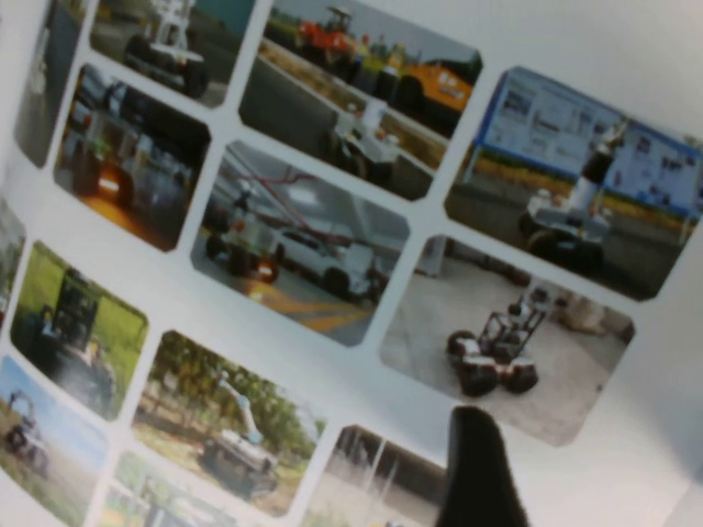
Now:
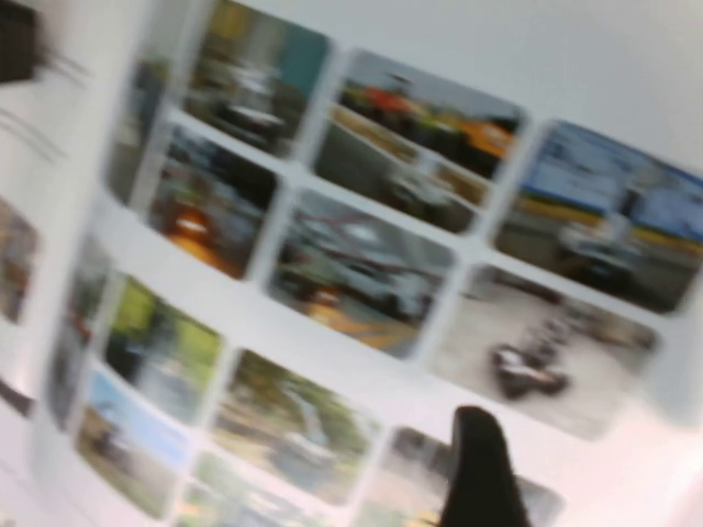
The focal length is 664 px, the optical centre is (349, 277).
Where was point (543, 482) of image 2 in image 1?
hidden
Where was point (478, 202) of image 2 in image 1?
[431, 162]
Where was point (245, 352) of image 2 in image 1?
[173, 336]
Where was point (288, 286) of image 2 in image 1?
[219, 257]
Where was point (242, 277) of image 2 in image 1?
[166, 246]
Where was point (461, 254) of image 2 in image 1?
[414, 223]
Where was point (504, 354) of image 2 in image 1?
[462, 342]
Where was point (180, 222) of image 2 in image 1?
[98, 181]
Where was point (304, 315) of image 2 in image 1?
[239, 293]
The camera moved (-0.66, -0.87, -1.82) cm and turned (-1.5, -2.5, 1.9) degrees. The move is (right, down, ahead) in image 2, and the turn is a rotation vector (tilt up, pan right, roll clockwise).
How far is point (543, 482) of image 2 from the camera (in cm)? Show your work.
Same point in image 1: hidden, so can't triangulate
Estimated depth ≈ 14.9 cm
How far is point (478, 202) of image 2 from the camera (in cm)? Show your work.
Same point in image 1: (431, 162)
Lens distortion: small
Without the rotation = (431, 162) rotated by (1.5, 2.5, -1.9) degrees = (457, 140)
Shift in y = 140 - 202 = -62 px
Pixels from centre = 140 - 277 = -137 px
Depth = (focal length · move down - pixels from centre · move ahead) / shift = (664 · (-0.87) - (-137) · (-1.82)) / (-62) = (-577.68 - 249.34) / (-62) = -827.02 / (-62) = 13.3 cm
